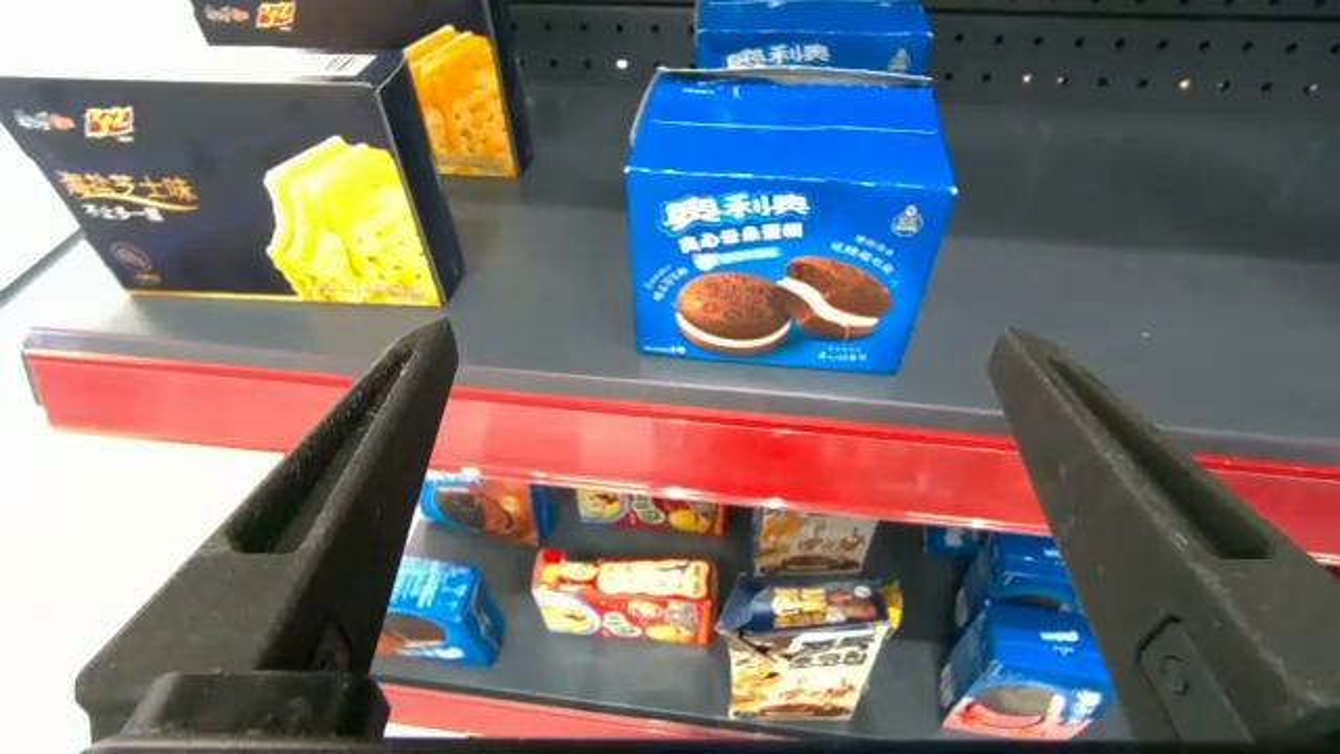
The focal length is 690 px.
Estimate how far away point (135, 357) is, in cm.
27.6
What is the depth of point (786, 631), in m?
0.443
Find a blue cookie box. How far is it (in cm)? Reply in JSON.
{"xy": [792, 160], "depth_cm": 21.8}
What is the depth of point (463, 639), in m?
0.537
